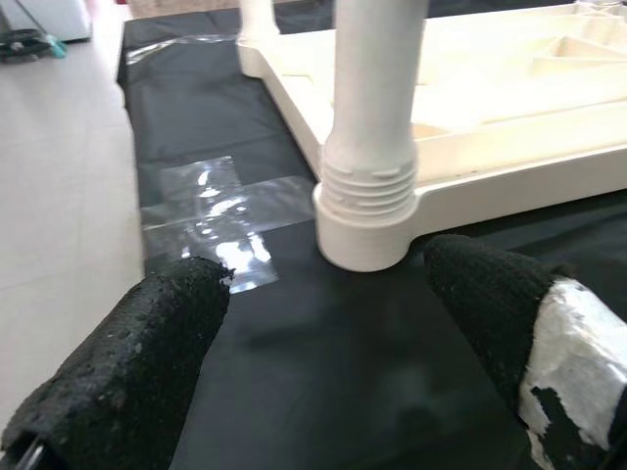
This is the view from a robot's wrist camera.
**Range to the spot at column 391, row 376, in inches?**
The camera is 6.5 inches from the spot at column 391, row 376.

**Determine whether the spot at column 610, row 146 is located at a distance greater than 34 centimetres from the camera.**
No

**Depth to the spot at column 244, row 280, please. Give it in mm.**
That's 212 millimetres.

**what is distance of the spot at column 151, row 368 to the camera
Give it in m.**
Its depth is about 0.064 metres.

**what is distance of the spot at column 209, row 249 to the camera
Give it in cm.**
It's about 23.3 centimetres away.

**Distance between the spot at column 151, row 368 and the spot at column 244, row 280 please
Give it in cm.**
Best guess: 14.8 centimetres.

